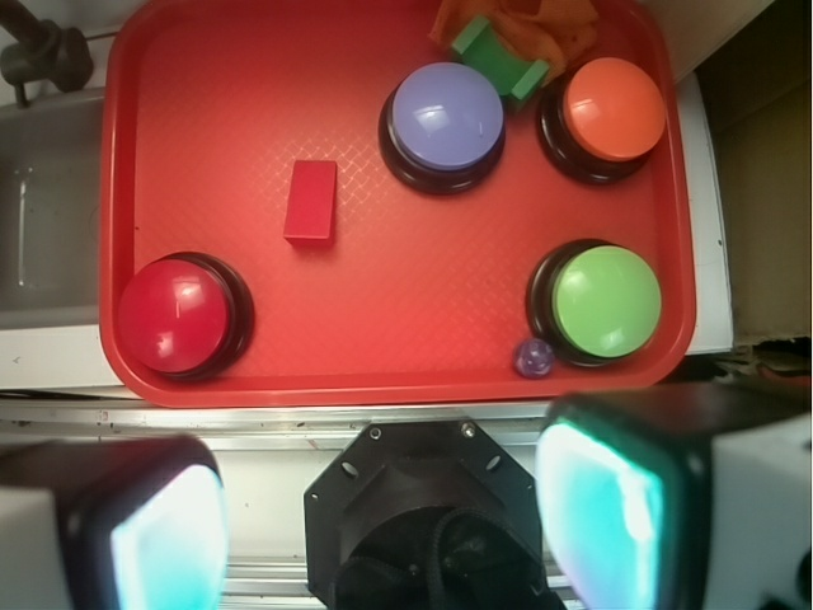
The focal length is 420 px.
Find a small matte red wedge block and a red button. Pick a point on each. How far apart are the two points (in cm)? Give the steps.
Small matte red wedge block: at (311, 201), depth ≈ 27.3 cm
Red button: at (178, 315), depth ≈ 25.6 cm
Gap in the image plane ≈ 10.9 cm
Depth gap = 27.3 − 25.6 = 1.7 cm
Total distance = √(gap in the image plane² + depth gap²) = √(10.9² + 1.7²) = 11.0 cm
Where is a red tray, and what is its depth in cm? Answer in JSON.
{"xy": [230, 115], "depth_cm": 29.2}
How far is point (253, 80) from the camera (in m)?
0.293
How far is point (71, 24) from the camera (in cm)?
28.6
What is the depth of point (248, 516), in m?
0.280
